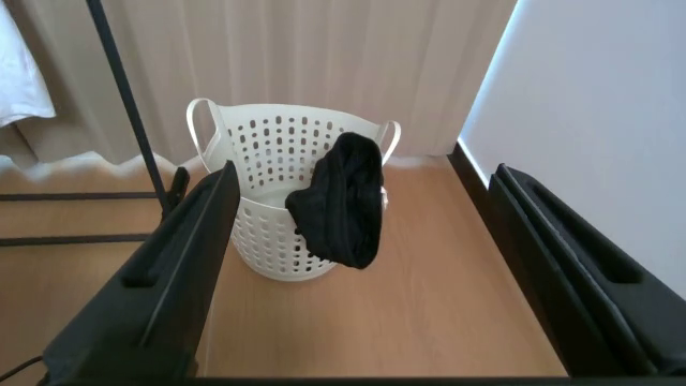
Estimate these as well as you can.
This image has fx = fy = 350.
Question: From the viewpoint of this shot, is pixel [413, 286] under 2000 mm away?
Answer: Yes

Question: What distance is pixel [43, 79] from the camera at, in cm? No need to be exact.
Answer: Pixel [43, 79] sits about 82 cm away.

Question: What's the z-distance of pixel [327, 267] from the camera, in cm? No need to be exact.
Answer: I'd say 83 cm.

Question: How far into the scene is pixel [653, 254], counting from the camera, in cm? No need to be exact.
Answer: Somewhere near 62 cm.

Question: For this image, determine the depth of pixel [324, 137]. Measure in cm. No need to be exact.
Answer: It's roughly 94 cm from the lens.

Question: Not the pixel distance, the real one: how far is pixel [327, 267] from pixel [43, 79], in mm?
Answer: ~814 mm

